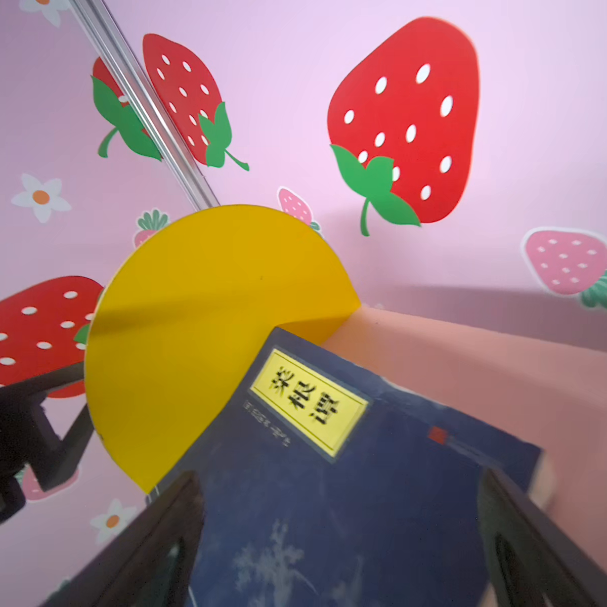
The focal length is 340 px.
How far does the hand have to reach forward to get level with the book? Measure in cm. Tell me briefly.

About 4.8 cm, forward only.

